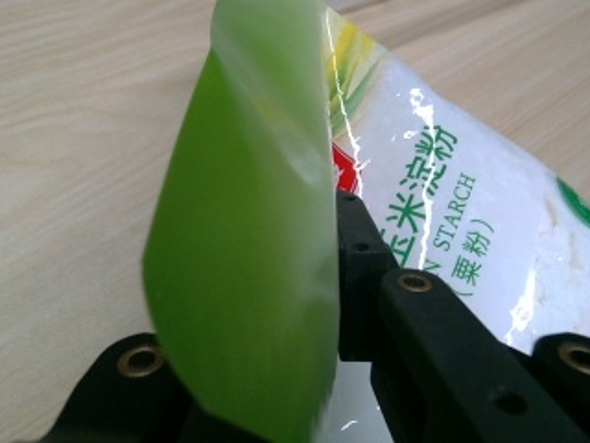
Give me the depth of the surface at (96,167). Answer in a sentence.
Answer: The estimated depth of the surface at (96,167) from the camera is 0.154 metres.
Where along the depth axis is the surface at (10,216), counting from the camera? Answer in a sentence.
Answer: The depth of the surface at (10,216) is 0.140 metres.
farther from camera: the surface at (535,98) than the surface at (356,270)? Reply YES or NO.
Answer: YES
